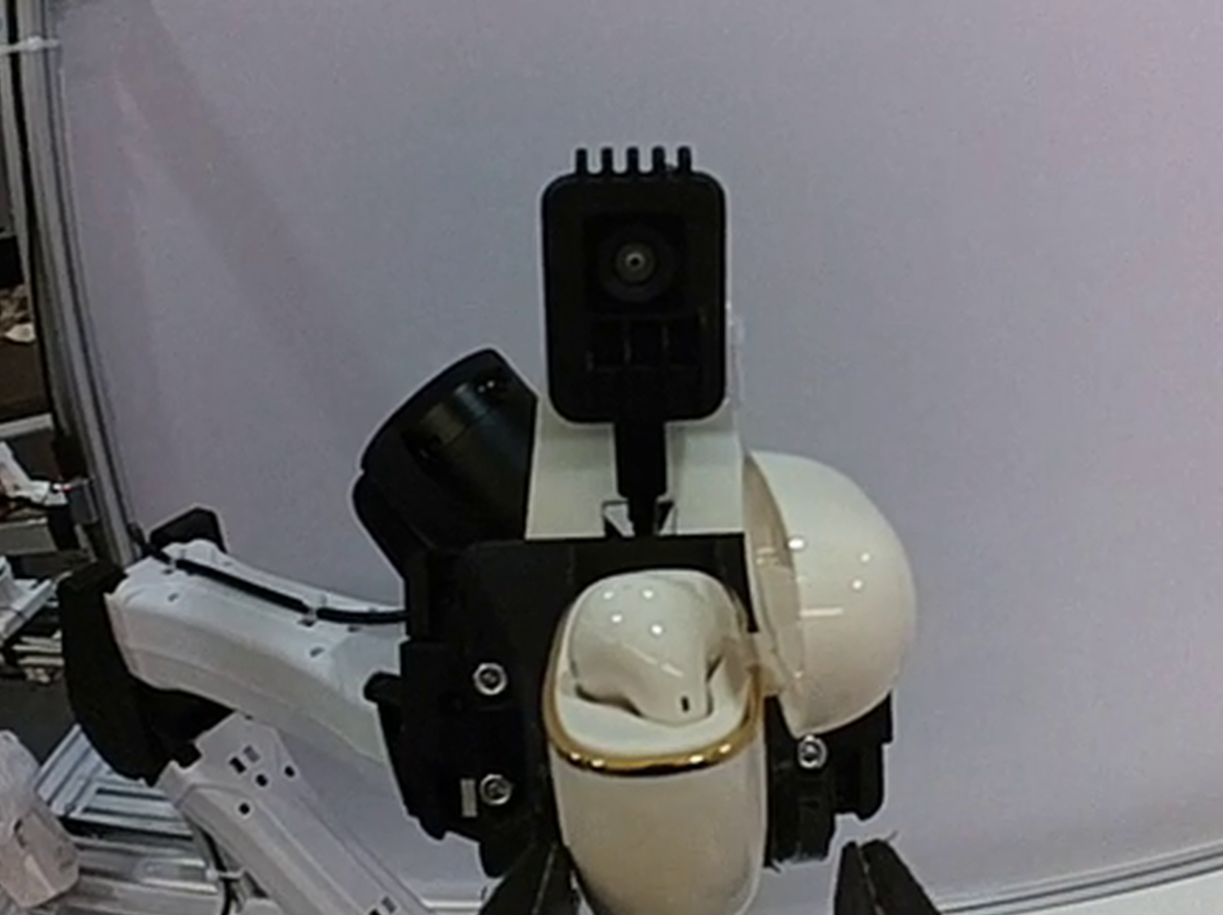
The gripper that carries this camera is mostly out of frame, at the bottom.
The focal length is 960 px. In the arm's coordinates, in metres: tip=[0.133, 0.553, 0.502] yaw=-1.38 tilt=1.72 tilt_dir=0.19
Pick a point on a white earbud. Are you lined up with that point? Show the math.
White earbud: at (647, 633)
Where the gripper would land if lowered vertically: (704, 886)
Gap right in the image ≈ -0.004 m
Gap up in the image ≈ 0.003 m
Image right, in the arm's axes = (cos(yaw), sin(yaw)) = (cos(-1.38), sin(-1.38)) = (0.190, -0.982)
Image up, in the arm's axes = (-sin(yaw), cos(yaw)) = (0.982, 0.190)
Move = gap right × image right + gap up × image up = -0.004 × (0.190, -0.982) + 0.003 × (0.982, 0.190) = (0.002, 0.004) m
New position = tip + move = (0.133, 0.553) + (0.002, 0.004) = (0.135, 0.557) m
Length of the move = √(0.002² + 0.004²) = 0.004 m
Lined up (within 0.02 m)? 0.004 < 0.02, so yes
